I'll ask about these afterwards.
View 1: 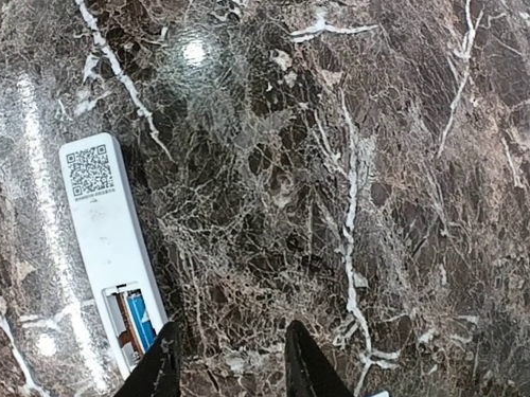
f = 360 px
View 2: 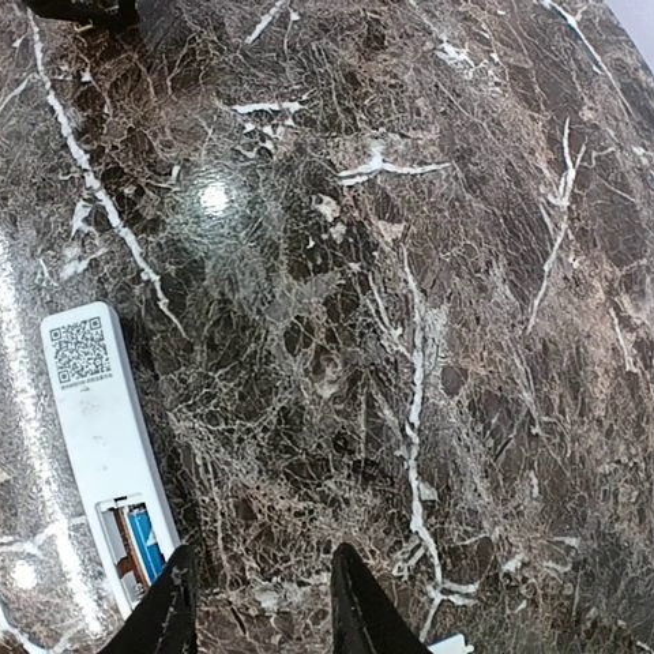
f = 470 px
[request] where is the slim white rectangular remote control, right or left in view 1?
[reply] left
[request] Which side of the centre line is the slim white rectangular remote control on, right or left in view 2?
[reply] left
